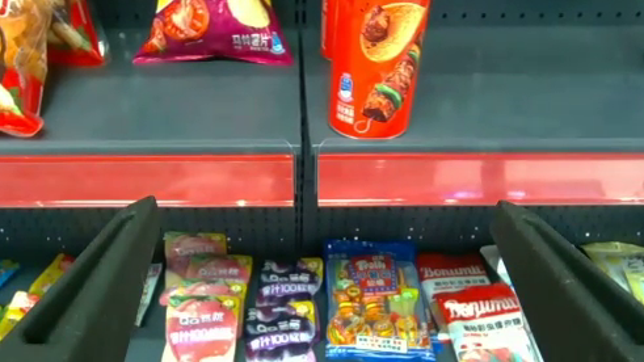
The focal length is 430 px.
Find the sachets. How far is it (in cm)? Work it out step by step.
Location: (276, 344)
Edges: (245, 328), (317, 330)
Size in pixels = sqrt((317 - 245)^2 + (330 - 328)^2) = 72 px
Physical size: about 11.4 cm
Depth = focal length * physical size / size in pixels = 430 * 11.4 / 72 = 68.1 cm
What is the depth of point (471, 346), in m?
0.641
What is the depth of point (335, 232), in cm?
78.5
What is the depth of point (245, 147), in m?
0.324
